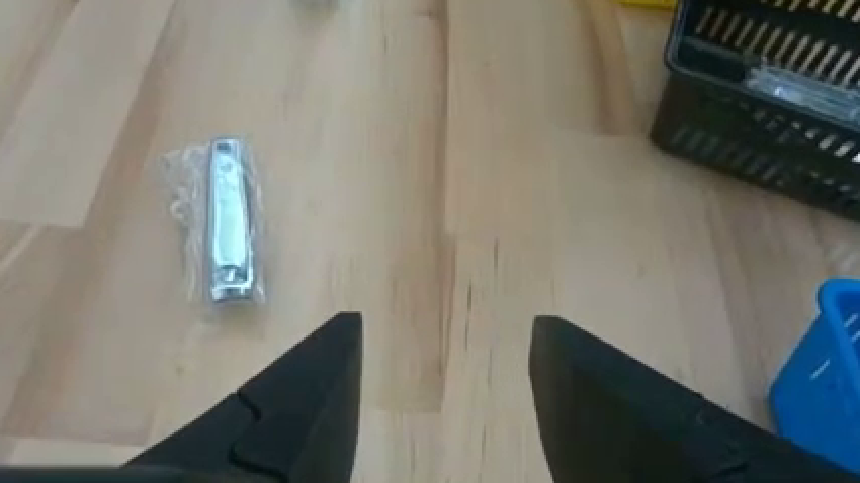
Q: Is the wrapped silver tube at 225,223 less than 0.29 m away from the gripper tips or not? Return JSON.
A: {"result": true}
